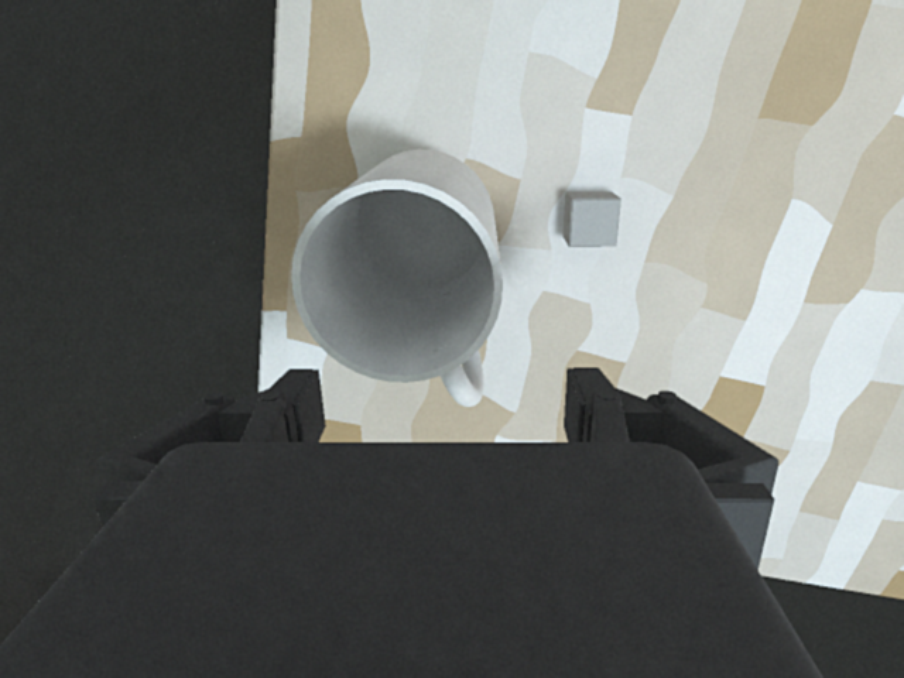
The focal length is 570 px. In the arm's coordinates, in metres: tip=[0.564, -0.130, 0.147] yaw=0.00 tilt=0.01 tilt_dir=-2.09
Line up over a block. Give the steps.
Block: pixel (591, 219)
Spot straight below the gripper: (458, 264)
Error right in the image ≈ 0.065 m
Error up in the image ≈ 0.027 m
Image right, in the arm's axes = (cos(yaw), sin(yaw)) = (cos(0.00), sin(0.00)) = (1.000, 0.000)
Image up, in the arm's axes = (-sin(yaw), cos(yaw)) = (0.000, 1.000)
Move = error right × image right + error up × image up = 0.065 × (1.000, 0.000) + 0.027 × (0.000, 1.000) = (0.065, 0.027) m
New position = tip + move = (0.564, -0.130) + (0.065, 0.027) = (0.629, -0.103) m
Distance to move = √(0.065² + 0.027²) = 0.070 m
Lined up to begin with (within 0.02 m)? 0.070 ≥ 0.02, so no
